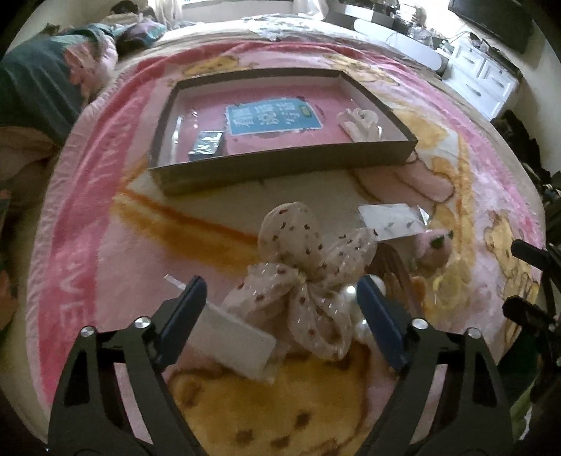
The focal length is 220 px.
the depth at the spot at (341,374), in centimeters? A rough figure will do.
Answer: 12 cm.
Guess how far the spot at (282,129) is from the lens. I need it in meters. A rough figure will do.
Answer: 0.25 m.
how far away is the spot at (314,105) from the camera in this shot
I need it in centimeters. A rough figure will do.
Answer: 29 cm.
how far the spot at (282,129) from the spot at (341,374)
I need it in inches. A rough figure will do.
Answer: 10 in.
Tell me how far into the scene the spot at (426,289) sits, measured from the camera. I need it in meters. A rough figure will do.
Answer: 0.14 m.
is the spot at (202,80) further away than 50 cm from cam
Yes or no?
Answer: No.
